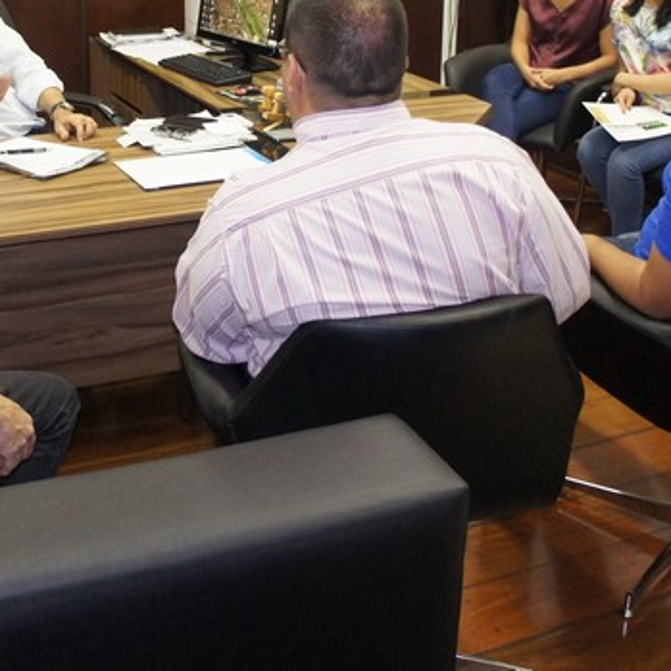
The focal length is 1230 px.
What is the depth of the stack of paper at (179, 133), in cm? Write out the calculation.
Opposite edges: (118, 141), (253, 126)
Actual size ≈ 35.6 cm
Size in pixels = √((253 - 118)² + (141 - 126)²) = 136 px
Depth = focal length × actual size / size in pixels = 1230 × 35.6 / 136 = 322.0 cm
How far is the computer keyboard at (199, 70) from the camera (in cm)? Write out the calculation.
Opposite edges: (168, 57), (245, 82)
Actual size ≈ 27.2 cm
Size in pixels = √((245 - 168)² + (82 - 57)²) = 81 px
Depth = focal length × actual size / size in pixels = 1230 × 27.2 / 81 = 413.0 cm
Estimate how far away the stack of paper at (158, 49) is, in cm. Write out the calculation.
Opposite edges: (119, 54), (206, 48)
Actual size ≈ 32.7 cm
Size in pixels = √((206 - 119)² + (54 - 48)²) = 87 px
Depth = focal length × actual size / size in pixels = 1230 × 32.7 / 87 = 462.3 cm
